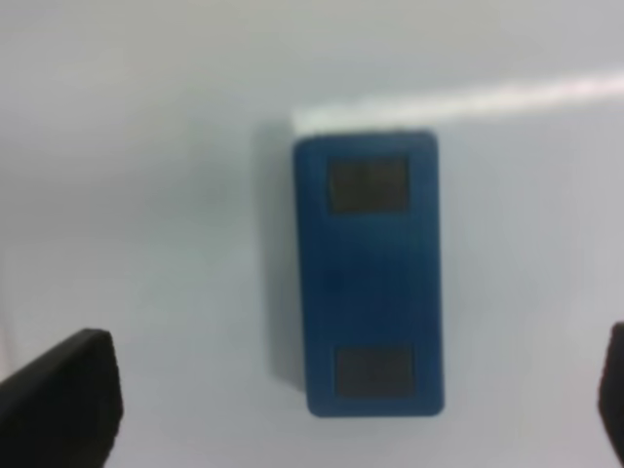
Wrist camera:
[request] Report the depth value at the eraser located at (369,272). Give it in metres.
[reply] 0.206 metres
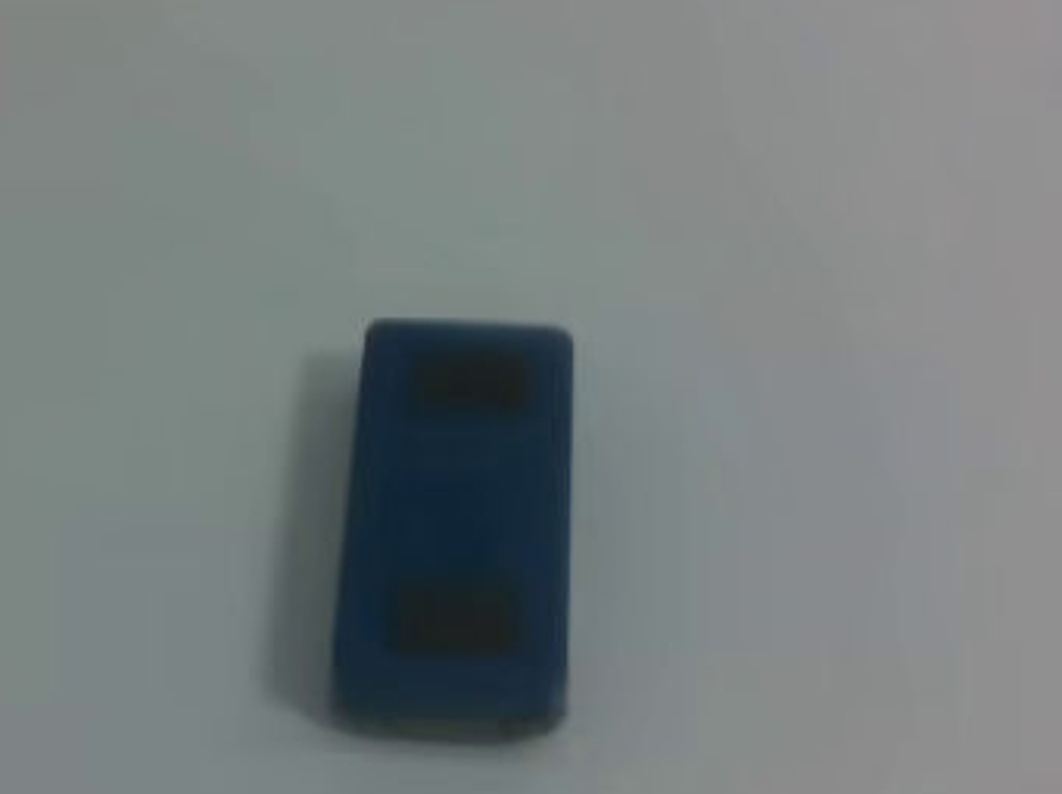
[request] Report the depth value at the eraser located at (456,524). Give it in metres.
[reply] 0.461 metres
